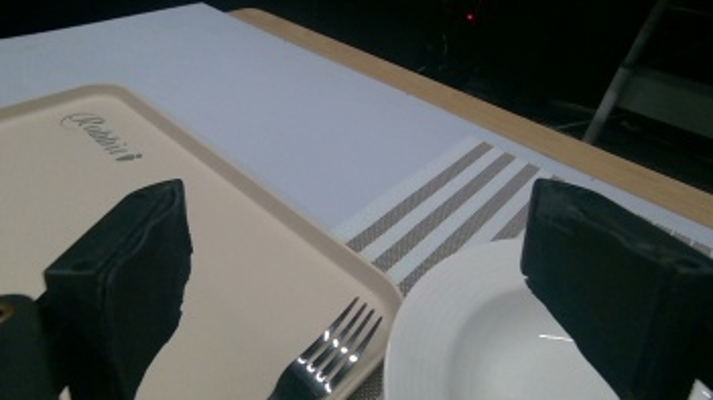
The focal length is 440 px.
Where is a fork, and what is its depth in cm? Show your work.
Position in the image: (317, 370)
Edges: (301, 355), (334, 388)
Size in the image = √((334 - 301)² + (388 - 355)²) = 47 px
Actual size ≈ 2.3 cm
Distance = focal length × actual size / size in the image = 440 × 2.3 / 47 = 21.5 cm
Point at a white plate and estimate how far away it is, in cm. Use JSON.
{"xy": [486, 364], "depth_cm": 21.9}
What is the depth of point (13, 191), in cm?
31.4
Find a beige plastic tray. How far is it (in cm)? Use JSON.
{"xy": [5, 177], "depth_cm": 32.7}
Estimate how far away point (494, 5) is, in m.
1.80
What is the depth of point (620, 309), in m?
0.07
